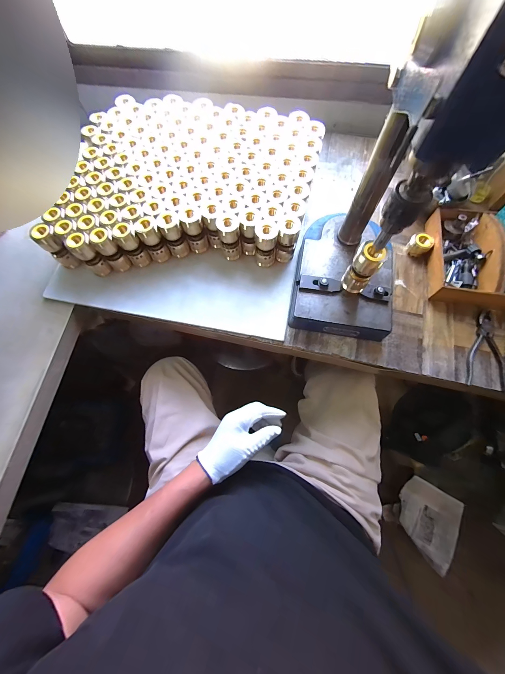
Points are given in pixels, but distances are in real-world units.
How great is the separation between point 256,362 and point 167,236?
0.804 meters

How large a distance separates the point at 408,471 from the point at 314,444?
71.3 cm

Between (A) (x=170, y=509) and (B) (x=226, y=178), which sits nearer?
(A) (x=170, y=509)

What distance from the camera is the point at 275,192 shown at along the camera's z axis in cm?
49.8

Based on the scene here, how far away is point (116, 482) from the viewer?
1142 mm

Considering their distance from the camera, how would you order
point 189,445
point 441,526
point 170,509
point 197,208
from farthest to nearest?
point 441,526
point 189,445
point 197,208
point 170,509

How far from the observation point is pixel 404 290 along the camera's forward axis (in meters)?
0.531

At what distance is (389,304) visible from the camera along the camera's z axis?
47.3 centimetres

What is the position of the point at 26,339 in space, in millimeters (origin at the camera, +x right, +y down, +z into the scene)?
(-440, 6, 508)

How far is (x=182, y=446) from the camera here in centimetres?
54.7

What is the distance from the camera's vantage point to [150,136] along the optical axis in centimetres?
55.6

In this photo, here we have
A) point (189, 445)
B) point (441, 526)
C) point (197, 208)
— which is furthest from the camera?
point (441, 526)

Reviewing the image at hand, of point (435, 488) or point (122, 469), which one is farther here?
point (122, 469)

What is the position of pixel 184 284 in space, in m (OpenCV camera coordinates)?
(-0.140, -0.107, 0.536)

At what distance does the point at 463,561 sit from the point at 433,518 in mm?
226

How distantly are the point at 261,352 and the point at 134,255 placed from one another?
0.781 metres

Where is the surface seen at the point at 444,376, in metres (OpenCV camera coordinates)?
(0.349, 0.072, 0.475)

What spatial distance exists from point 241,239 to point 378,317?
0.301m

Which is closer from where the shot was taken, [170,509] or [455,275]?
[170,509]

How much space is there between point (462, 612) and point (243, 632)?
124.4cm

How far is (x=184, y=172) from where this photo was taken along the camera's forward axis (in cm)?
52.4

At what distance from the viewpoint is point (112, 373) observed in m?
1.280

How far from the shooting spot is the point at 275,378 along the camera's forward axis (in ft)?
3.983
